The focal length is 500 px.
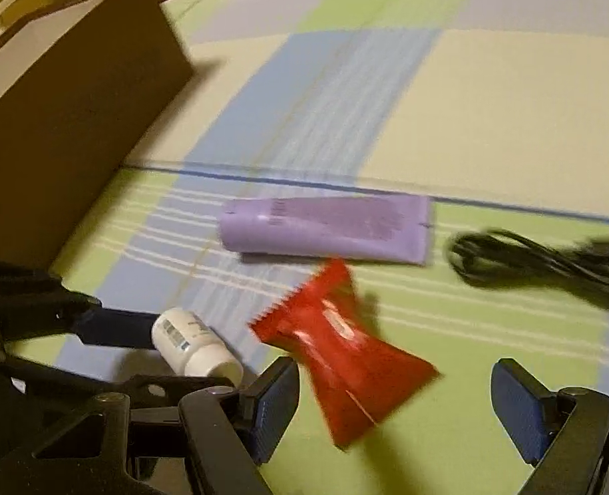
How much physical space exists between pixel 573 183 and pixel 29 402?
10.08 inches

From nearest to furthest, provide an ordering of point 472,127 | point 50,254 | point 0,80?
point 472,127
point 50,254
point 0,80

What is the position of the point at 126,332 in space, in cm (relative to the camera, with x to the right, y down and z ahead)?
(-9.0, 4.2, 23.5)

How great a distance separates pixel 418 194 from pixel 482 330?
89 millimetres

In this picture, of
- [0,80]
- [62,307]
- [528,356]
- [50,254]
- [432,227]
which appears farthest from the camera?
[0,80]

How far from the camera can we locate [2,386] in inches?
5.30

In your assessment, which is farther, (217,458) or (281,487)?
(281,487)

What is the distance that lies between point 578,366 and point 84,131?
1.180 ft

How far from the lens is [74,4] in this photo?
42.9 centimetres

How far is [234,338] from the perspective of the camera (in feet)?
0.815

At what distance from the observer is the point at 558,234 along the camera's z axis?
214 millimetres

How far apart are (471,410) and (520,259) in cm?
6.9

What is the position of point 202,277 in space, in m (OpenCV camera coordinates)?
(-0.059, 0.017, 0.282)

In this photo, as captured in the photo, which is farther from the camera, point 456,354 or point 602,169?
point 602,169

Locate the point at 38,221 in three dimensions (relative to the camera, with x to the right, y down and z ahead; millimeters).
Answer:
(-199, -18, 331)

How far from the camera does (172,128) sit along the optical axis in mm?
395

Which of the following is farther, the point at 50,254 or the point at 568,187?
the point at 50,254

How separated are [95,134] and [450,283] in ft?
0.958

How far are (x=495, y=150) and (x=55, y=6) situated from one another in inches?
18.57

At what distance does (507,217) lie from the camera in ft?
0.757

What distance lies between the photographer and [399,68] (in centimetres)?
33.5

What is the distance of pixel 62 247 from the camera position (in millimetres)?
355

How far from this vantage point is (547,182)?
23.3cm
